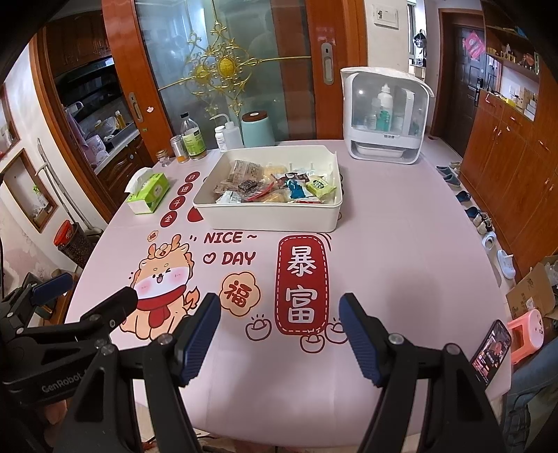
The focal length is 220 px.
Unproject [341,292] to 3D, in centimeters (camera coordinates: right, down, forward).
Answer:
(11.0, 9.3, 36.0)

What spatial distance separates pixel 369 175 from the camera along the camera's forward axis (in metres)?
0.564

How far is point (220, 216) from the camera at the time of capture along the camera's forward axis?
1.463ft

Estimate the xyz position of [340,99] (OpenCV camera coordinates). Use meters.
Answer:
(0.215, -0.500, 0.615)

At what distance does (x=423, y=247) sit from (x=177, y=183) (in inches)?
29.65

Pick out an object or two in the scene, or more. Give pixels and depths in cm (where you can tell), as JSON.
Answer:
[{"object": "white bin", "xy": [269, 218], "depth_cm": 43.1}, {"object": "phone", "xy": [490, 350]}]

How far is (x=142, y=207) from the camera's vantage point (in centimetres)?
55.9

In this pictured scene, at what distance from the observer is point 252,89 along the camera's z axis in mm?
632

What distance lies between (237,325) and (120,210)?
646mm

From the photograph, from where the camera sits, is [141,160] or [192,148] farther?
[141,160]

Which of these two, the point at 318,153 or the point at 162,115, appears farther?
the point at 162,115

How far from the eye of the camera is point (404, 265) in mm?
373

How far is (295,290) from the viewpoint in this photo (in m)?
0.374

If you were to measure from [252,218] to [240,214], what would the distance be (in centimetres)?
2.6

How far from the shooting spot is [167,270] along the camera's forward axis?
0.432m

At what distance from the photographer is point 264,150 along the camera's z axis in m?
0.559

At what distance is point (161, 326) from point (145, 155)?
1.796 meters

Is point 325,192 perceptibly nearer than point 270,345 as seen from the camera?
No
